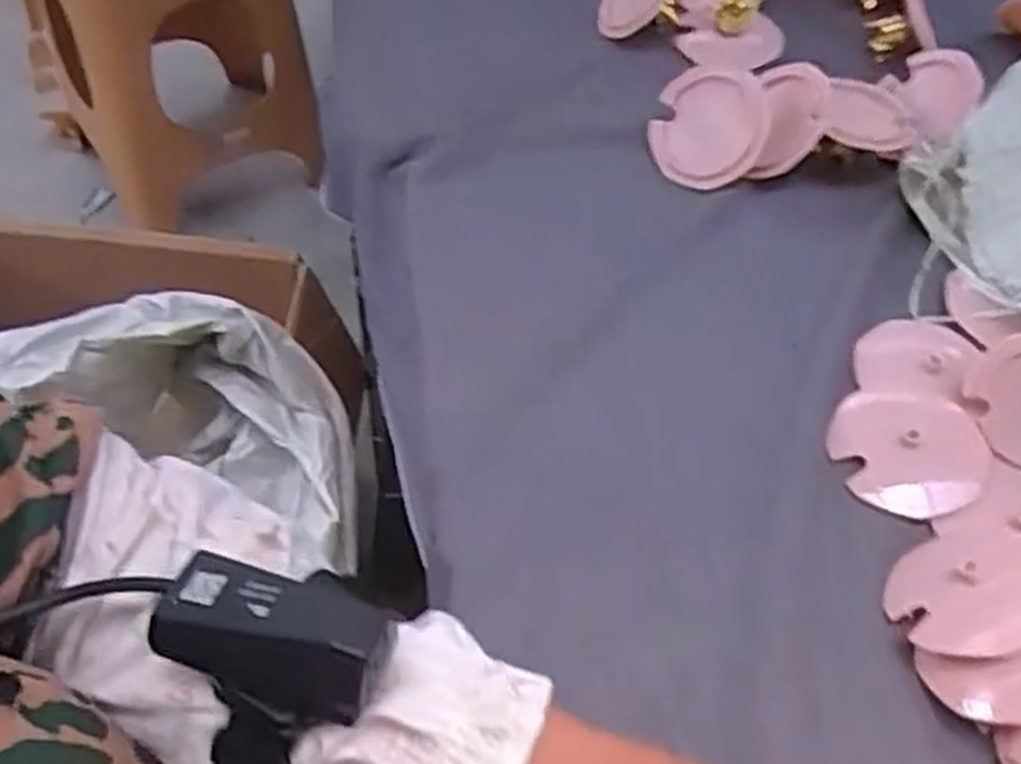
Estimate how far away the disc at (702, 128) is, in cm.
59.6
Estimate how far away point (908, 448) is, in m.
0.466
